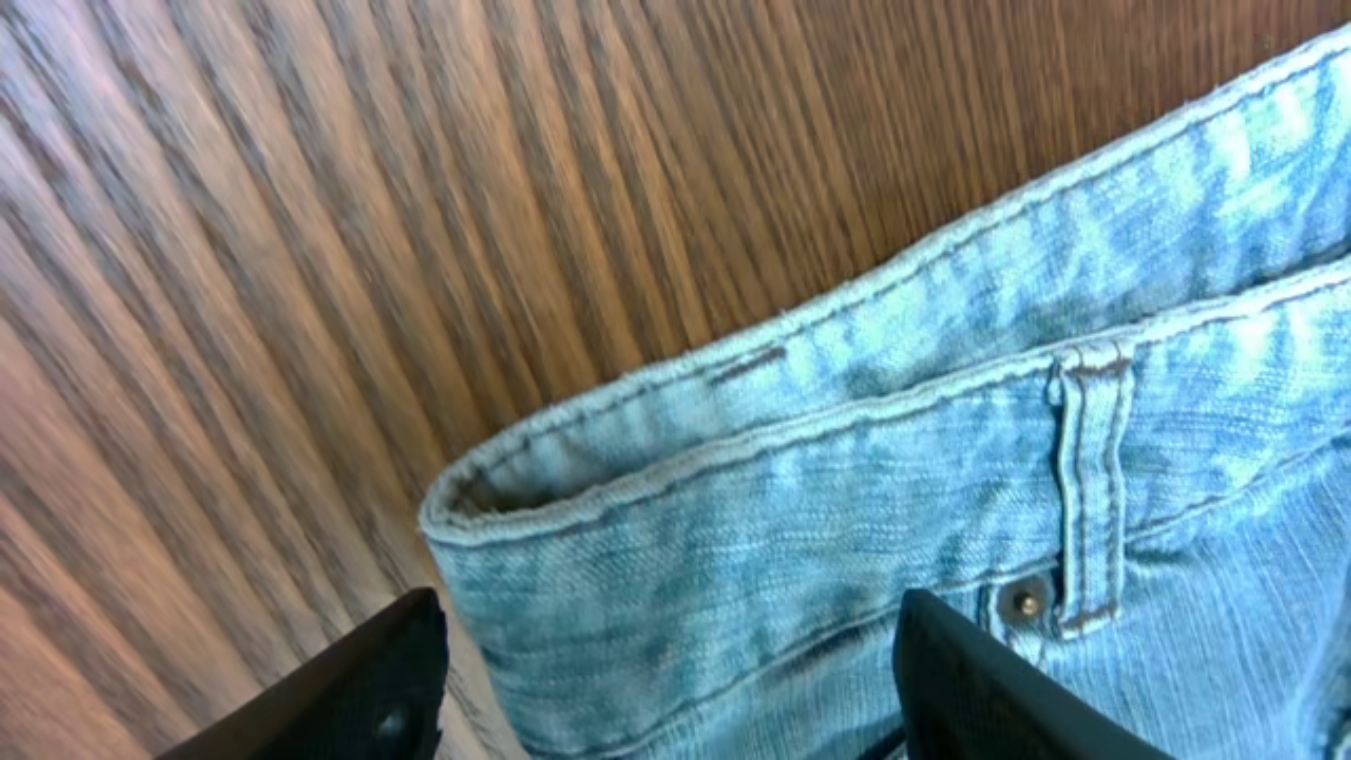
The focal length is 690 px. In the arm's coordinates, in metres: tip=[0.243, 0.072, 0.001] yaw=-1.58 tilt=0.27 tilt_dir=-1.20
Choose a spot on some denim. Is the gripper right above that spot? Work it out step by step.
Denim: at (1048, 408)
Spot straight below the gripper: (669, 624)
Offset right in the picture ≈ 0.058 m
Offset up in the picture ≈ 0.027 m
Picture right, in the arm's axes = (cos(yaw), sin(yaw)) = (cos(-1.58), sin(-1.58)) = (-0.009, -1.000)
Picture up, in the arm's axes = (-sin(yaw), cos(yaw)) = (1.000, -0.009)
Move = offset right × picture right + offset up × picture up = 0.058 × (-0.009, -1.000) + 0.027 × (1.000, -0.009) = (0.026, -0.058) m
New position = tip + move = (0.243, 0.072) + (0.026, -0.058) = (0.269, 0.014) m
Length of the move = √(0.026² + (-0.058)²) = 0.064 m
Lined up (within 0.02 m)? 0.064 ≥ 0.02, so no
